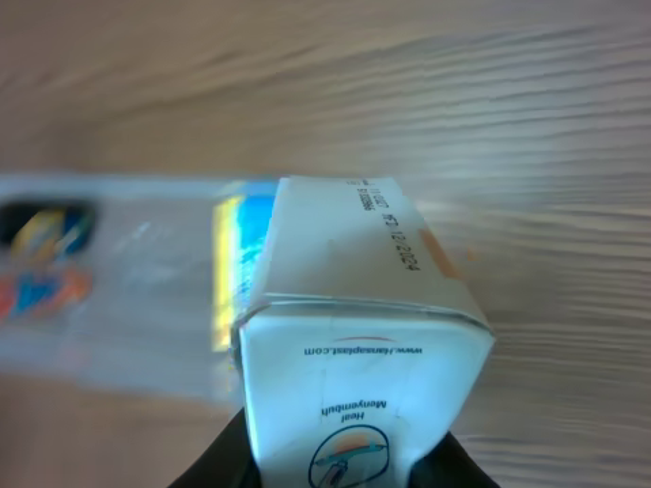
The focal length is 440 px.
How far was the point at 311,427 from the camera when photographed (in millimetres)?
69

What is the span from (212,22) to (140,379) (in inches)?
12.67

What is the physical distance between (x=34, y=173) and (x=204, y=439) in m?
0.305

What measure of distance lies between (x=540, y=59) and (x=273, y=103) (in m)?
0.196

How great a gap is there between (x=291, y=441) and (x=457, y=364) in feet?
0.095

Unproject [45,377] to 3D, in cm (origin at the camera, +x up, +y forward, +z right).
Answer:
(-13.4, 44.3, -28.0)

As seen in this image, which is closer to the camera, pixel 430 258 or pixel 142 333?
pixel 430 258

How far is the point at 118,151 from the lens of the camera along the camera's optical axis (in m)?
0.403

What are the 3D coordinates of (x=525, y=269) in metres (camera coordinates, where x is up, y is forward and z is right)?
(-0.018, 0.301, 0.138)

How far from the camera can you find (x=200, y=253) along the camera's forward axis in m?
0.381

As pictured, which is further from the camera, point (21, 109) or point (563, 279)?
point (21, 109)

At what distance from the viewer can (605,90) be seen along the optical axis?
0.281 metres

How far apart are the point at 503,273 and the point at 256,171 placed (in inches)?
8.09

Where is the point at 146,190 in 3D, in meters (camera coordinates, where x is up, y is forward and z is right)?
(0.047, 0.396, -0.160)

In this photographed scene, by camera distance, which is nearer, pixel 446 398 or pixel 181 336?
pixel 446 398

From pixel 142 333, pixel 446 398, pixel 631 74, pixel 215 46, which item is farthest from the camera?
pixel 142 333

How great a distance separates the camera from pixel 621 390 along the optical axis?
286 mm

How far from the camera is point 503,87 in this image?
0.986 ft

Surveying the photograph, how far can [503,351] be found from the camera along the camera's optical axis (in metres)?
0.308

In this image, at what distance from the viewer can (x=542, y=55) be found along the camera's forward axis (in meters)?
0.292

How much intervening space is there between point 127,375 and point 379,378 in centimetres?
40.8

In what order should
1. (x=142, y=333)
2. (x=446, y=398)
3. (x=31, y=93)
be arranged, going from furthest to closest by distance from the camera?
(x=31, y=93)
(x=142, y=333)
(x=446, y=398)

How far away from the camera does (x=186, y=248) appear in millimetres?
385
